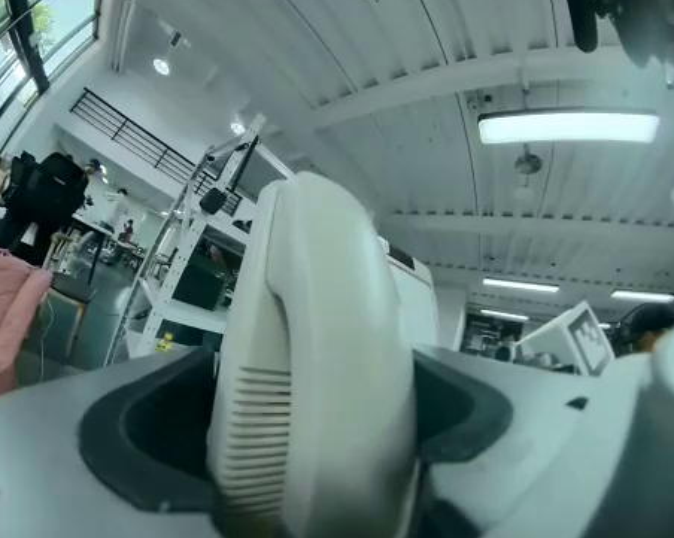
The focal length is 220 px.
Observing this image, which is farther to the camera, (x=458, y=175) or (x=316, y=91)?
(x=458, y=175)

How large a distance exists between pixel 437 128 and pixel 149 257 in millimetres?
2334

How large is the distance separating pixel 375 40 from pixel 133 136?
22.109ft

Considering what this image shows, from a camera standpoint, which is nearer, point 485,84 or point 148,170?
point 485,84

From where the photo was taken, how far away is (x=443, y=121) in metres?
1.530

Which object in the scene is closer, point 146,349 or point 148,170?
point 146,349

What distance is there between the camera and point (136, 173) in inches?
168.63

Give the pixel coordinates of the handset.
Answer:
(312, 373)

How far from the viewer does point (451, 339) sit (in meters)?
4.883

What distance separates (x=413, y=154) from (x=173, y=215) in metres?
2.137

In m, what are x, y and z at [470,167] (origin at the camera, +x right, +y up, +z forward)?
(1.320, 0.924, 1.916)

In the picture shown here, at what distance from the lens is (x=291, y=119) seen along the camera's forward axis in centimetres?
162.4

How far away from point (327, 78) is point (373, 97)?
431mm

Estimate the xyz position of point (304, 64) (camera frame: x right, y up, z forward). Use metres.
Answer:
(-0.197, 1.580, 1.303)

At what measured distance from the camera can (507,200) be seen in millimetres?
2111

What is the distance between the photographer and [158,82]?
12.211ft

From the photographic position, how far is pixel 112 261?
3.579m

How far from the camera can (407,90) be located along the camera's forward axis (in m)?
1.220
